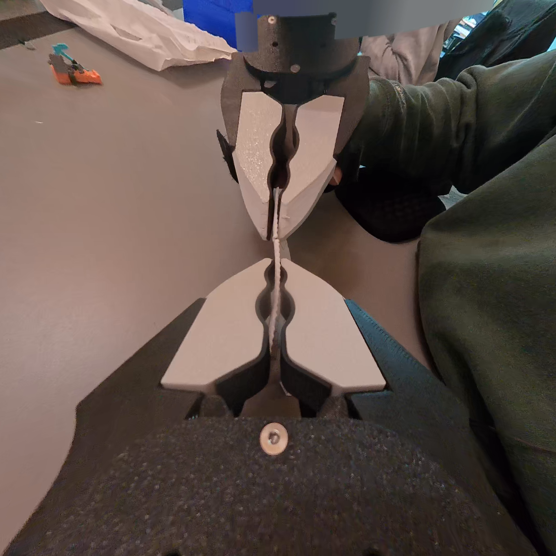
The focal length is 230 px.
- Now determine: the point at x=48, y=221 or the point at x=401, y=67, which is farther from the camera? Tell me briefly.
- The point at x=401, y=67 is more distant.
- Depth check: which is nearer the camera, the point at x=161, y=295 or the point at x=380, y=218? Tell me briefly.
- The point at x=161, y=295 is nearer.
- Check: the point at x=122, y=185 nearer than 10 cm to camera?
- no
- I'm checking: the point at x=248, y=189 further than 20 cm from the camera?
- no
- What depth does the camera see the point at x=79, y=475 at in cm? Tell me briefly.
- About 4.6 cm.
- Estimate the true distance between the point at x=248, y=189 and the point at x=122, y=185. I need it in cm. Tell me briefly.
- roughly 16.1 cm
